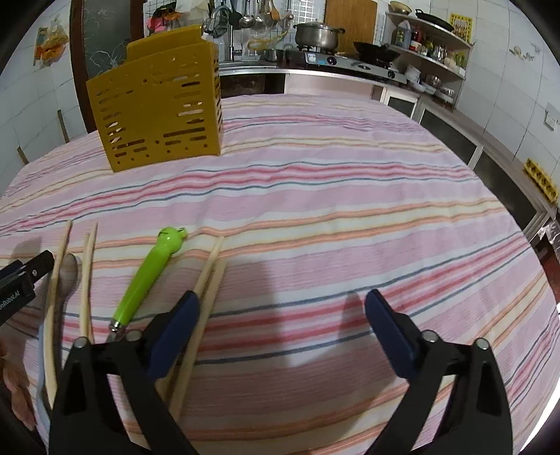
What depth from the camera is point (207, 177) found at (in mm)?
190

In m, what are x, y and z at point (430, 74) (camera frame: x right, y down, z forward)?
(1.254, -1.305, 1.107)

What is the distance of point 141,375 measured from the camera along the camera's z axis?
0.146ft

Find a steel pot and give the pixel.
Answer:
(317,35)

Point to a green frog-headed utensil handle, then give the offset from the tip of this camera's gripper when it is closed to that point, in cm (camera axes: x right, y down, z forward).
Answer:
(149, 275), offset (-8.5, -0.7, -1.1)

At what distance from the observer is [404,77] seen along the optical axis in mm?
933

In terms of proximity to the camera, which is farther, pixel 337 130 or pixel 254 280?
pixel 337 130

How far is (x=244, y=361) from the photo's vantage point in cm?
9.8

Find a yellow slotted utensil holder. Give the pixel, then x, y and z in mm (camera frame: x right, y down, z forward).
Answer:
(158, 115), at (-128, -120, 177)

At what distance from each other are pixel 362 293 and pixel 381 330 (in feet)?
0.129

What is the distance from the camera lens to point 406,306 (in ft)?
0.393

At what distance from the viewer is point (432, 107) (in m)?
0.920

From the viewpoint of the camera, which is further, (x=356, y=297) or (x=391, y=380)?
(x=356, y=297)

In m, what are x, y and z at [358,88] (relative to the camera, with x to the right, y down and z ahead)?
(0.434, -0.788, 0.954)

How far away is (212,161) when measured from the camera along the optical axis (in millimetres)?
210

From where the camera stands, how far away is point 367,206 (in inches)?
6.96

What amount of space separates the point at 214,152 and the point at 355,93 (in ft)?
3.701

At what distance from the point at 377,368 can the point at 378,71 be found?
136.2 cm

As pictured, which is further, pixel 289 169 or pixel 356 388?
pixel 289 169

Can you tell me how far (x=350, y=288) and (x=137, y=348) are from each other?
0.395 feet

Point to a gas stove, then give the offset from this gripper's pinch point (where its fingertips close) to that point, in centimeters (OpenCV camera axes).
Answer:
(353, 61), offset (38.6, -93.3, 71.1)
